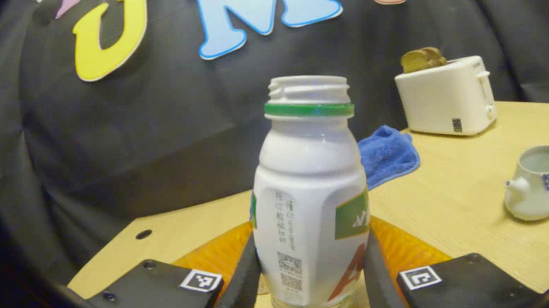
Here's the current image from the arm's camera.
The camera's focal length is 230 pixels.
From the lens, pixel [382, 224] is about 11.7 cm away.
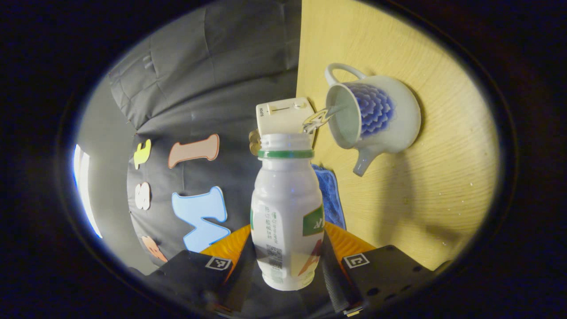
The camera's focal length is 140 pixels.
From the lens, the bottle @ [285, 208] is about 8.2 cm away.
